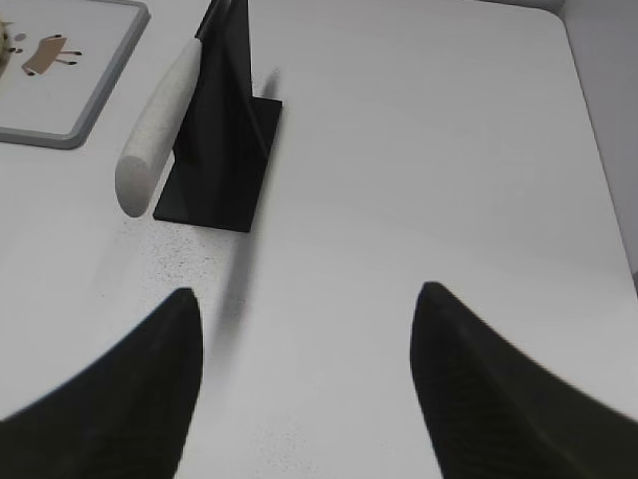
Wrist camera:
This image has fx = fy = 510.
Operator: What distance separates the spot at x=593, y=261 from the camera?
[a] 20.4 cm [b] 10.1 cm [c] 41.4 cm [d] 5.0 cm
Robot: c
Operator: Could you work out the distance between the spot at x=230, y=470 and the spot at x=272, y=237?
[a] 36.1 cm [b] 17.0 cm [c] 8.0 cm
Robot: b
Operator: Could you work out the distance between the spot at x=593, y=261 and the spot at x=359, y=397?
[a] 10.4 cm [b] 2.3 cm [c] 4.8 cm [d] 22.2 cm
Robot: d
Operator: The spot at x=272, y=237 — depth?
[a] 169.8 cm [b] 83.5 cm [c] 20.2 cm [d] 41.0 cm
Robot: d
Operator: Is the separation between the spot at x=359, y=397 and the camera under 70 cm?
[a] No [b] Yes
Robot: b
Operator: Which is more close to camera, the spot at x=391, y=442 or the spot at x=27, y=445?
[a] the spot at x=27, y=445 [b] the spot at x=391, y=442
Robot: a
